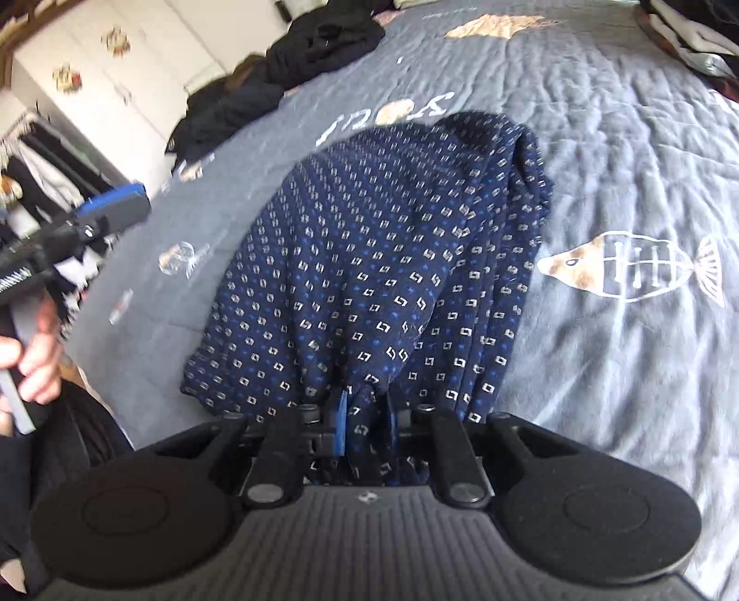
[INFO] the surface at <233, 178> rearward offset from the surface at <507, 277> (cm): 25.5
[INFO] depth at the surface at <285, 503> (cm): 5.6
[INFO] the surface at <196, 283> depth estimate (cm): 32.2
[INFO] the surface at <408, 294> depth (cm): 15.7
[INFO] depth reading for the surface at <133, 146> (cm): 159.5
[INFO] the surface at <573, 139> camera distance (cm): 23.0
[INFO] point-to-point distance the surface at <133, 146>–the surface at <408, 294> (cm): 229.3
